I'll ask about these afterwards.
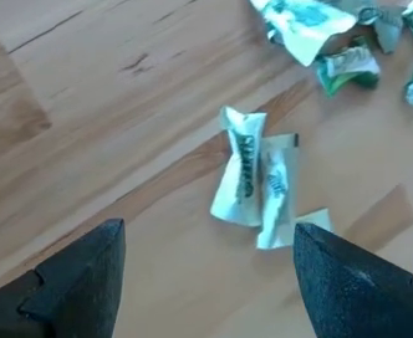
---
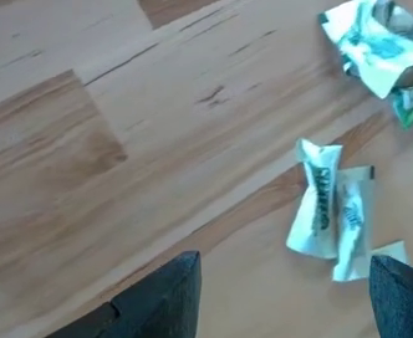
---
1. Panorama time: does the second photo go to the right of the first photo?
No
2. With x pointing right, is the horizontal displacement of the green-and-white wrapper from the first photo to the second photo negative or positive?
Positive
